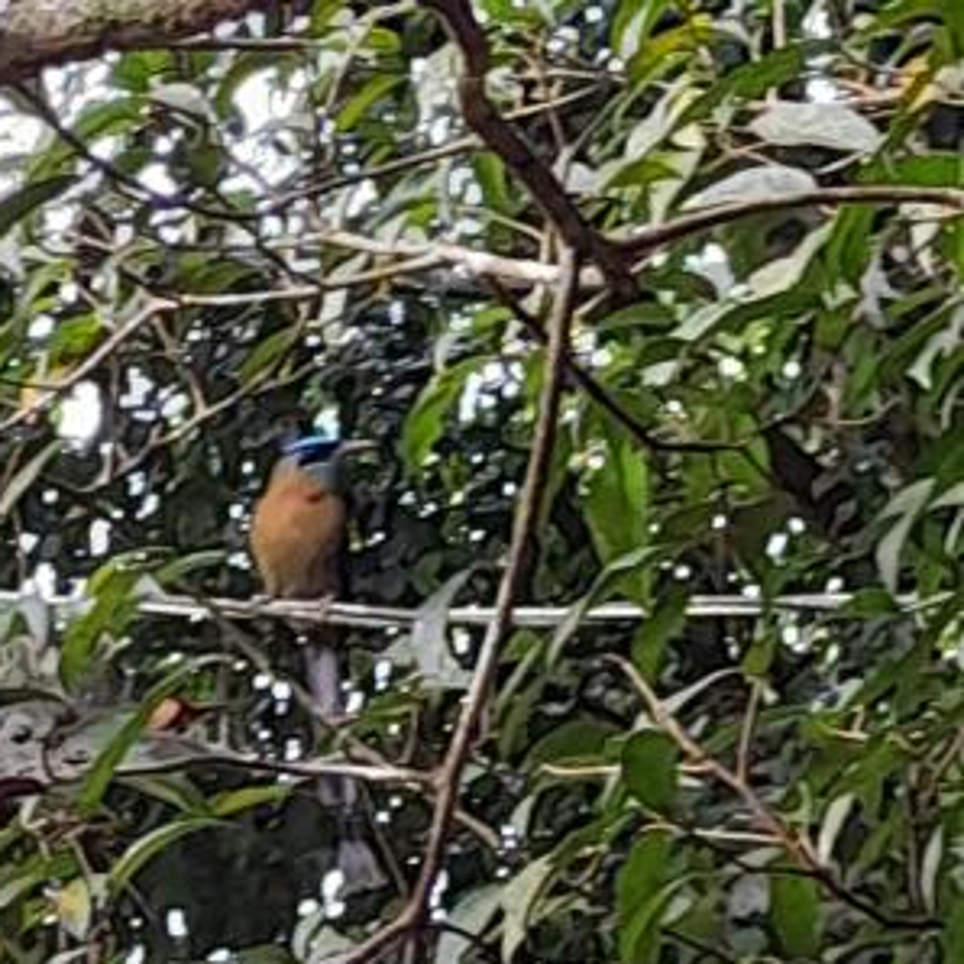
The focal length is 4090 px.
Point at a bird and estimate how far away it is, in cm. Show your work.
Pixel: (315, 577)
Edges: (295, 438), (354, 891)
Span in the image = √((354 - 295)² + (891 - 438)²) = 457 px
Actual span ≈ 40.0 cm
Distance = focal length × actual span / span in the image = 4090 × 40.0 / 457 = 358.0 cm
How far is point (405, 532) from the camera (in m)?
3.696
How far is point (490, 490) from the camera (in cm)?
360.9
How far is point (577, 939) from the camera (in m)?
3.244
